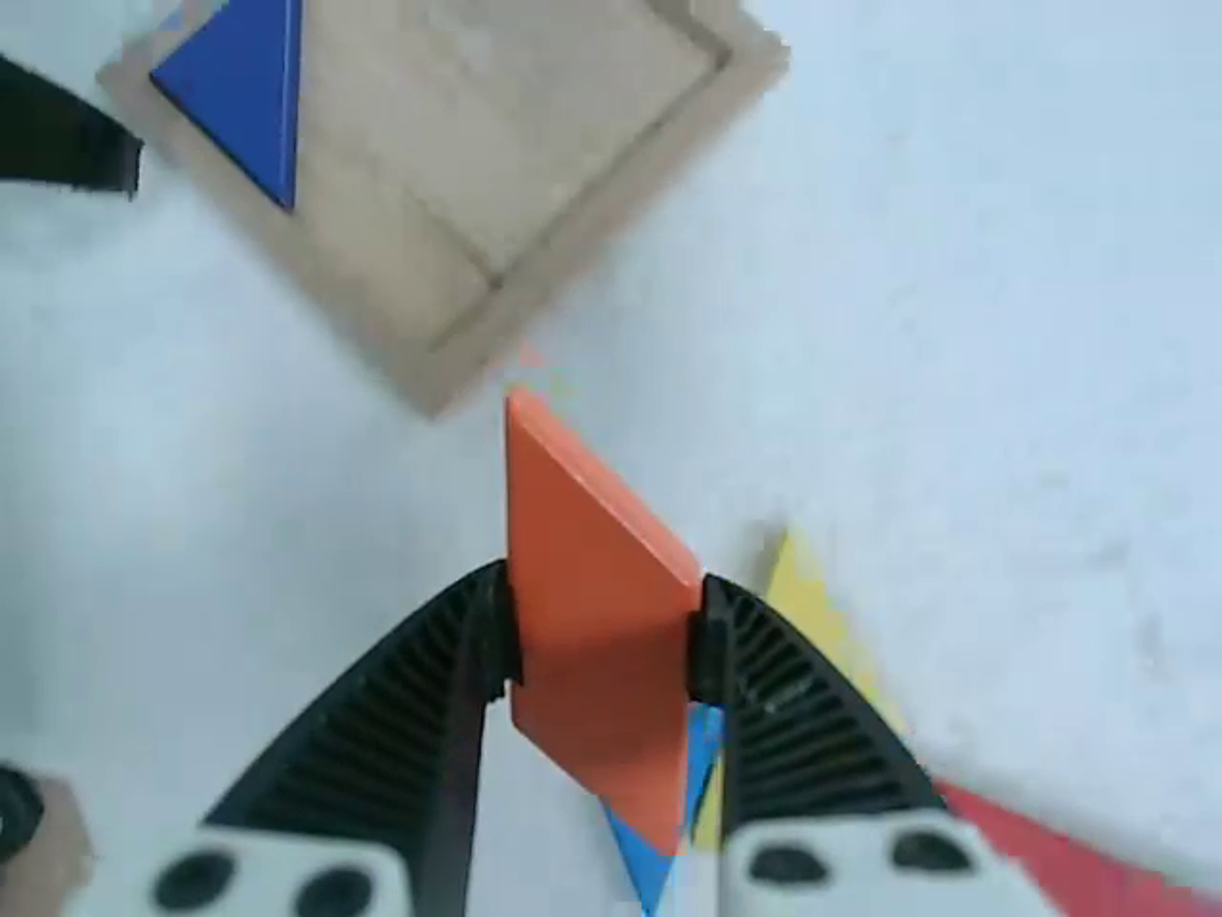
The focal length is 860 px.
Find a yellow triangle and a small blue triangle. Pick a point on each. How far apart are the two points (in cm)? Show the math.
Yellow triangle: pixel (795, 593), depth: about 18.4 cm
Small blue triangle: pixel (231, 77), depth: about 20.0 cm
Offset in the image plane: about 17.3 cm
Depth offset = 20.0 - 18.4 = 1.6 cm
Total distance = sqrt(offset in the image plane^2 + depth offset^2) = sqrt(17.3^2 + 1.6^2) = 17.4 cm
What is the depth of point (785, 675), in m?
0.10
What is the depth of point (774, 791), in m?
0.08
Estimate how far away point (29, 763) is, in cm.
18.1
